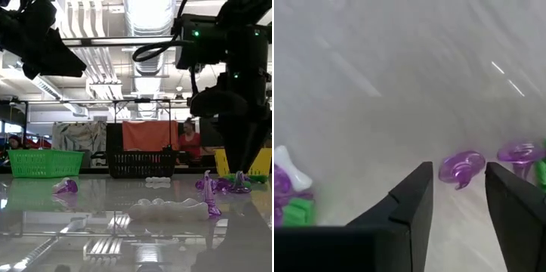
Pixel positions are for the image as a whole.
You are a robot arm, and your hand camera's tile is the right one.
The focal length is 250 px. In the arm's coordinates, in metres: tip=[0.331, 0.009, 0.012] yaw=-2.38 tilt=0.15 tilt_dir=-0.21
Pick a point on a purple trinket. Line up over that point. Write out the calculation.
Purple trinket: at (461, 168)
Going straight down, the gripper lands at: (465, 164)
Offset right in the picture ~ -0.003 m
Offset up in the picture ~ -0.001 m
Picture right, in the arm's axes = (cos(yaw), sin(yaw)) = (cos(-2.38), sin(-2.38)) = (-0.724, -0.690)
Picture up, in the arm's axes = (-sin(yaw), cos(yaw)) = (0.690, -0.724)
Move = offset right * picture right + offset up * picture up = -0.003 * (-0.724, -0.690) + (-0.001) * (0.690, -0.724) = (0.001, 0.003) m
Target = tip + move = (0.331, 0.009) + (0.001, 0.003) = (0.332, 0.012) m
Distance to move = sqrt(0.001**2 + 0.003**2) = 0.003 m
Lined up before moving (within 0.02 m)? 0.003 < 0.02, so yes
